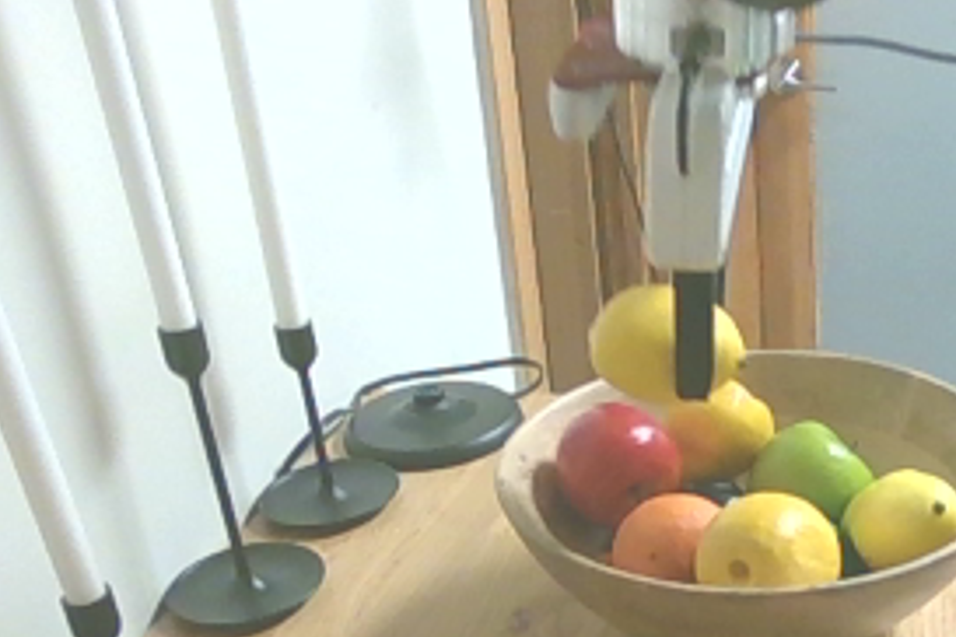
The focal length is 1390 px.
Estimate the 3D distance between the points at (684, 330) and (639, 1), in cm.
16.6
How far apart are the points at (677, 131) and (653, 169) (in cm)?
2.4
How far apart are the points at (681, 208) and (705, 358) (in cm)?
12.6
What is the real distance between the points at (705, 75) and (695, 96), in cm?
3.6
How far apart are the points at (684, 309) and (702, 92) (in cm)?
12.5
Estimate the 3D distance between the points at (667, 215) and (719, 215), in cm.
2.4
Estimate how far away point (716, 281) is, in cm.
70.4
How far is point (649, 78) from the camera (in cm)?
67.7
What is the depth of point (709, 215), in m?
0.627
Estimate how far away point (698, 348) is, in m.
0.735
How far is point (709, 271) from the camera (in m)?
0.701
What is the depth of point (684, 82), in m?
0.601
